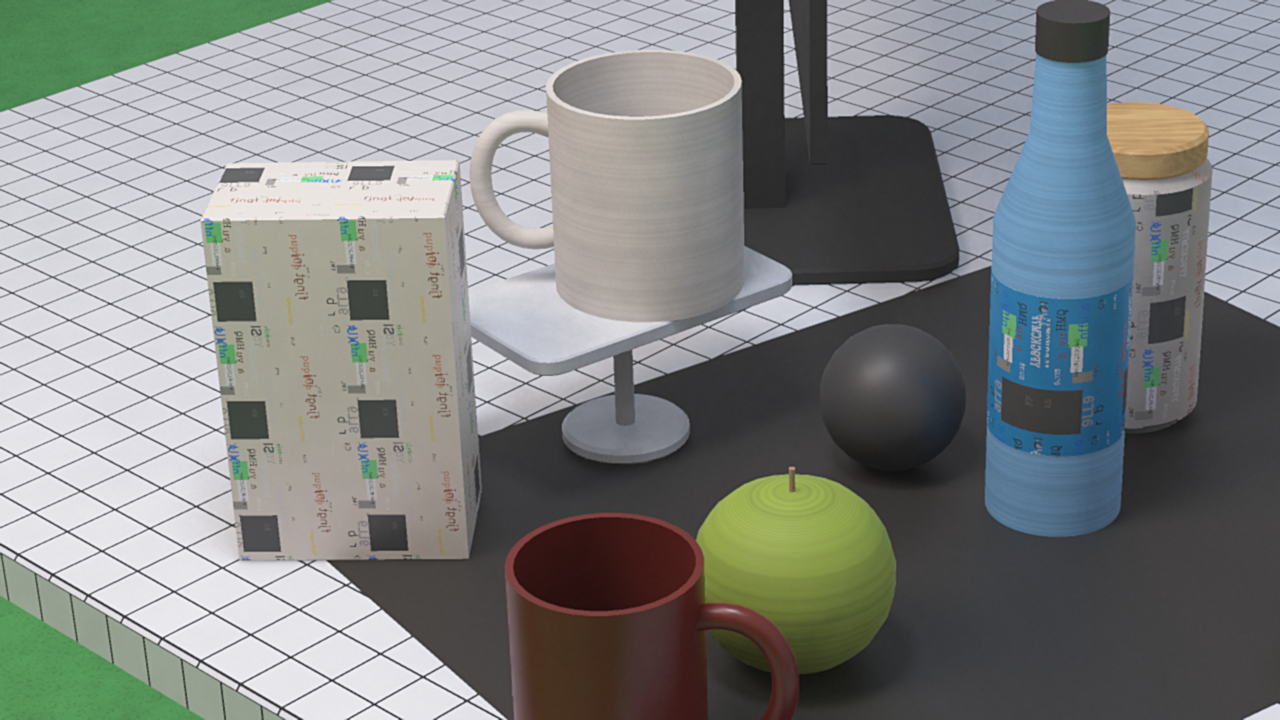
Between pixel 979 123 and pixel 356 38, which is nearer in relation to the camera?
pixel 979 123

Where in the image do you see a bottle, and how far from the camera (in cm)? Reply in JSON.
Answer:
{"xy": [1061, 296], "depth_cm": 111.8}

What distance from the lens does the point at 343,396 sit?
113.4 centimetres

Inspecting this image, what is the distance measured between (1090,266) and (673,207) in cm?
18.5

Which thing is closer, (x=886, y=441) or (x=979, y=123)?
(x=886, y=441)

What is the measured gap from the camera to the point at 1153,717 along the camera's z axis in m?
1.044

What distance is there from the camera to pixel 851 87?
167.0 cm

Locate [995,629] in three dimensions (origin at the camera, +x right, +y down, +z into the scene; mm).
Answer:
(147, 111, 1105)

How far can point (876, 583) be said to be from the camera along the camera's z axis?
1.050 metres

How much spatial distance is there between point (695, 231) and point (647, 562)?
214 mm

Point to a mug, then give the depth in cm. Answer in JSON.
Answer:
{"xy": [634, 184], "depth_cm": 116.8}

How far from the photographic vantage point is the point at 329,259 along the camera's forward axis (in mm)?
1106

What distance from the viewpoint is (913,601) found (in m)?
1.126

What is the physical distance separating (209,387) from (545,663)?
0.413 meters

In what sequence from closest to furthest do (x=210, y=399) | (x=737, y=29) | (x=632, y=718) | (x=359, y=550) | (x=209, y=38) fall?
(x=632, y=718) < (x=359, y=550) < (x=210, y=399) < (x=737, y=29) < (x=209, y=38)

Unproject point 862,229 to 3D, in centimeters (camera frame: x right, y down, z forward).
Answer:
(12.1, -7.1, 145.0)

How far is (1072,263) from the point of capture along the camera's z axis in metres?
1.111

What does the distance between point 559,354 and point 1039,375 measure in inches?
8.19

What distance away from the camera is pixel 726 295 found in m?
1.210
